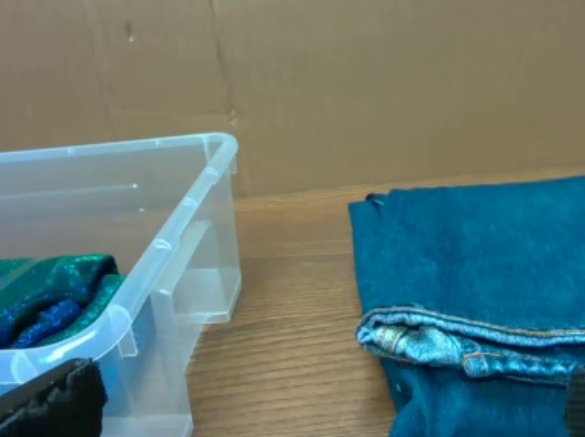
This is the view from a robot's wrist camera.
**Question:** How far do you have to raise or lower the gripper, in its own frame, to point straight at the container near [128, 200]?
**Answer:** down 11.2 cm

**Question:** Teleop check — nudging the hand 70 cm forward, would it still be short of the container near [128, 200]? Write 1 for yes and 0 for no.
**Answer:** 0

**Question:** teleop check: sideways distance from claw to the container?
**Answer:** left 18.8 cm

